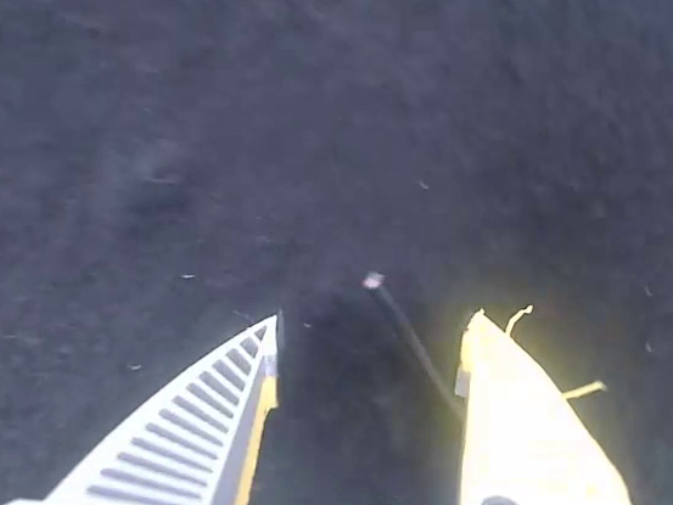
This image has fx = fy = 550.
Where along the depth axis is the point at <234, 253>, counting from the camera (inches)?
5.7
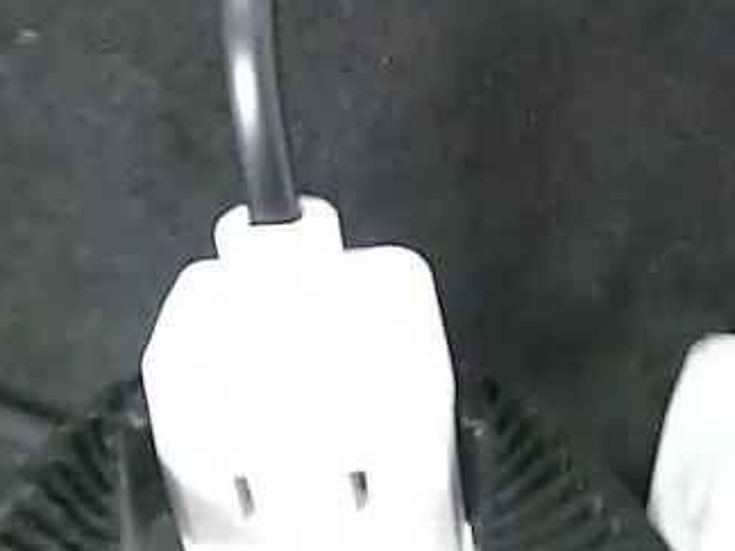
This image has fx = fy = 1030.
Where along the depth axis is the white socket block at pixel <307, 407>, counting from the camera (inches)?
4.2
